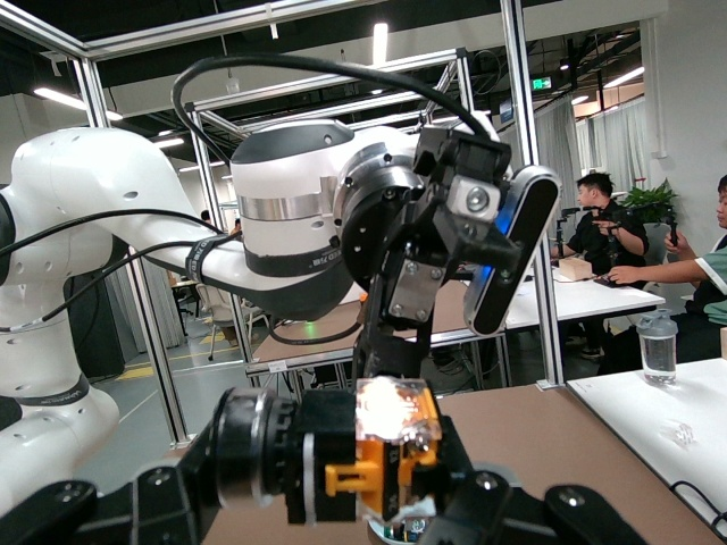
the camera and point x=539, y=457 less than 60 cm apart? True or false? False
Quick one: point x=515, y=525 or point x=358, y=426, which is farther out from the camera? Point x=358, y=426
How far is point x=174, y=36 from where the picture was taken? 117.1 cm
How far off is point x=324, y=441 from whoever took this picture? 11.9 cm
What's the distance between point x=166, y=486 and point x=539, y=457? 103.7 cm
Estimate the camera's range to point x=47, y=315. 53.2 cm
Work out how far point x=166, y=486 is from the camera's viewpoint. 11.0 cm
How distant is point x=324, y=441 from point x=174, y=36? 135.4 cm
